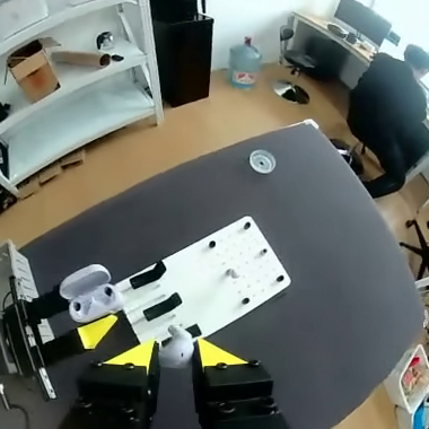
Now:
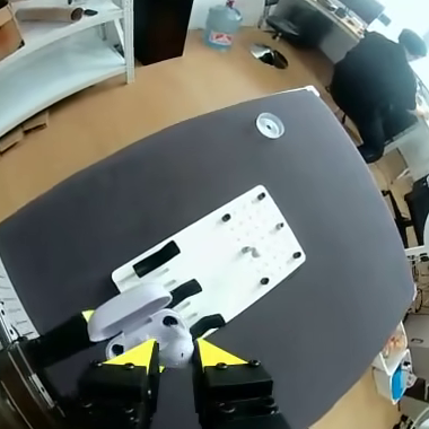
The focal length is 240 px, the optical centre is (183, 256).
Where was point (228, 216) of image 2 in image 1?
[213, 243]
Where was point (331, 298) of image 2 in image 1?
[319, 322]
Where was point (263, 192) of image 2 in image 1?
[249, 222]
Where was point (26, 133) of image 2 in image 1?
[64, 168]
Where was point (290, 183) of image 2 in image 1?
[279, 213]
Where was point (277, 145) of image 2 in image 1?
[268, 179]
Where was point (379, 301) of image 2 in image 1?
[379, 327]
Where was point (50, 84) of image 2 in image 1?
[86, 123]
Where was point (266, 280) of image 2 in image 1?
[248, 300]
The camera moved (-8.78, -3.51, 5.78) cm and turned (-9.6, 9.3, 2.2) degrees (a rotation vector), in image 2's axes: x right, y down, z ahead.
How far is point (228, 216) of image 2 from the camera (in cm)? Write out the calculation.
Same point in image 1: (213, 243)
Lens distortion: small
With the camera's turn undone = (213, 243) rotated by (9.6, -9.3, -2.2) degrees = (173, 202)
Parallax in x = 173 - 228 = -55 px
Pixels from centre = 173 - 183 = -10 px
Depth = (focal length * move right - pixels from centre * move ahead) / parallax = (240 * (-8.78) - (-10) * 5.78) / (-55) = (-2107.2 - (-57.8)) / (-55) = -2049.4 / (-55) = 37.3 cm
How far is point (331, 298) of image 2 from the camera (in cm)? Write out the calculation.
Same point in image 1: (319, 322)
Lens distortion: too large to triangulate
Depth by eye ~ 39.9 cm
